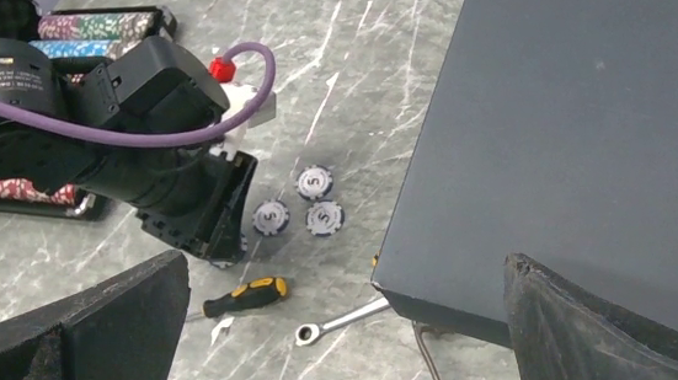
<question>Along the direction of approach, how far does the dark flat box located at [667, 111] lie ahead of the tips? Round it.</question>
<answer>5 cm</answer>
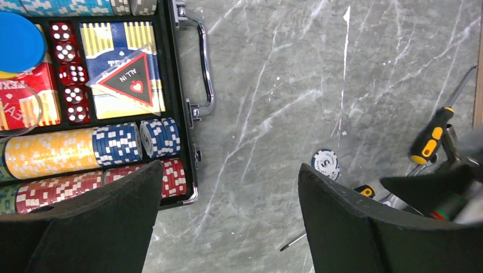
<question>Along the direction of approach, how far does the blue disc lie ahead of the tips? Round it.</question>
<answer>12 cm</answer>
